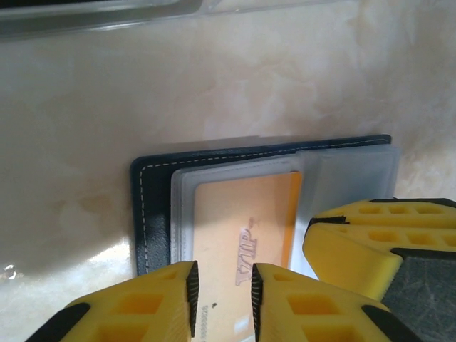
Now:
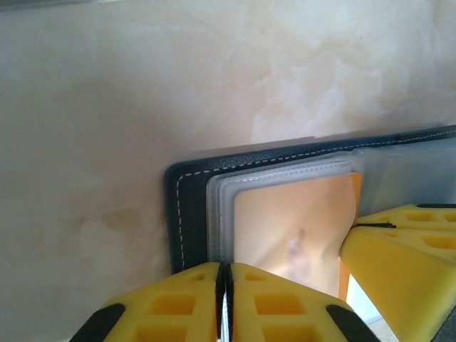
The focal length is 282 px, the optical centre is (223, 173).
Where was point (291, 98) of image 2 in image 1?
[236, 105]
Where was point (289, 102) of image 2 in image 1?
[235, 108]
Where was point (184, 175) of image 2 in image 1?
[147, 166]
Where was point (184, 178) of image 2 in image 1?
[146, 169]
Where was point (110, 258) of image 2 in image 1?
[86, 236]
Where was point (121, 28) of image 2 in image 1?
[92, 52]
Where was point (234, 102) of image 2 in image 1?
[186, 108]
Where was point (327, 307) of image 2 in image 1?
on the gripper
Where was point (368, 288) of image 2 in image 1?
moved
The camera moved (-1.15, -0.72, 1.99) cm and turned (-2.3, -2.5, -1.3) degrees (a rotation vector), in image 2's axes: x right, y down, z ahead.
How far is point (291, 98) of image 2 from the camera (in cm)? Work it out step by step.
Match in image 1: (236, 105)
Lens distortion: small
Without the rotation = (236, 105) rotated by (2.3, 2.5, 1.3) degrees = (250, 93)
Disparity in x = 250 - 291 = -41 px
Pixels from centre = 250 - 223 = 27 px
Depth = (focal length × move right - pixels from centre × move ahead) / disparity = (282 × (-1.15) - 27 × 1.99) / (-41) = (-324.3 - 53.73) / (-41) = -378.03 / (-41) = 9.2 cm
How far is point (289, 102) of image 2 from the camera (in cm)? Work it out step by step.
Match in image 1: (235, 108)
Lens distortion: small
Without the rotation = (235, 108) rotated by (2.3, 2.5, 1.3) degrees = (249, 96)
Disparity in x = 249 - 289 = -40 px
Pixels from centre = 249 - 223 = 26 px
Depth = (focal length × move right - pixels from centre × move ahead) / disparity = (282 × (-1.15) - 26 × 1.99) / (-40) = (-324.3 - 51.74) / (-40) = -376.04 / (-40) = 9.4 cm
